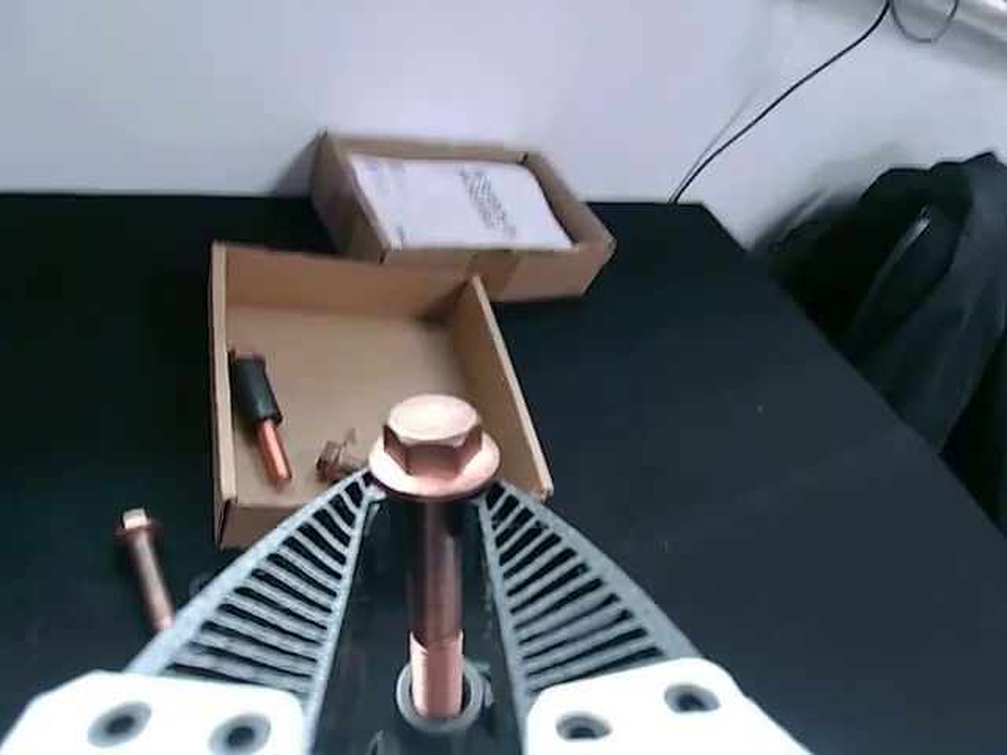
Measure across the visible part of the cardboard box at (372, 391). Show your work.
True size ≈ 15.8 cm
Edges: (213, 396), (519, 387)
Size in pixels = √((519 − 213)² + (396 − 387)²) = 306 px
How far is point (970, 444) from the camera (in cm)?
86.6
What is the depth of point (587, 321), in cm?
52.0
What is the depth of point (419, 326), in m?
0.445
